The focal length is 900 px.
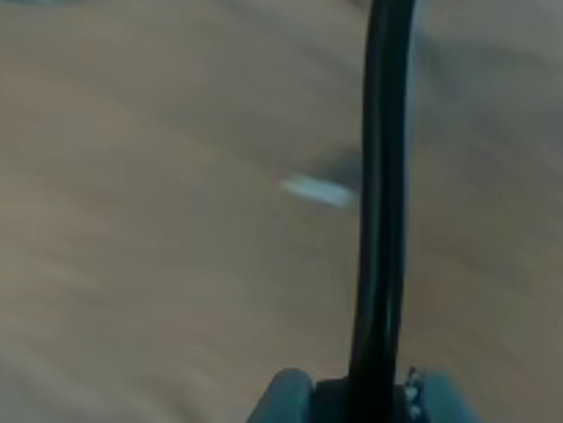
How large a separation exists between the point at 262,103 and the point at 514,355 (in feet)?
0.625

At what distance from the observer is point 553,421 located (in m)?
0.446

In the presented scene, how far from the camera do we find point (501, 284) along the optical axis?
47.0 cm

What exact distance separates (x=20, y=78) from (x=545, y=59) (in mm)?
302

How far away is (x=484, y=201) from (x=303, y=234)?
0.335 feet

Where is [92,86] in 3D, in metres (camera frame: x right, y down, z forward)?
(-0.102, -0.069, 0.491)

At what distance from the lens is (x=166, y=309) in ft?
1.481

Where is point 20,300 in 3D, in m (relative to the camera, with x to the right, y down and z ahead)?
(-0.123, 0.041, 0.447)

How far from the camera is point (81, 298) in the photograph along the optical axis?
1.475 ft

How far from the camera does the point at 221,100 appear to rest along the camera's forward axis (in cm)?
49.6

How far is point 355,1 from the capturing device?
52.7 centimetres

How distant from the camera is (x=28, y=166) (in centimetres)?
47.2

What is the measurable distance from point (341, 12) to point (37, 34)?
0.570ft

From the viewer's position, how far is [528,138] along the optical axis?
1.649 ft

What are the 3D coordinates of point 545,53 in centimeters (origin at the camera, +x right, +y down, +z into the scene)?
(16.1, -9.6, 52.5)

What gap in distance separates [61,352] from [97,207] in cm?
7.4

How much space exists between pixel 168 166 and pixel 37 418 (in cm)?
13.7

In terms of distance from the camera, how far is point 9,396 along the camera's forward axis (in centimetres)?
43.1
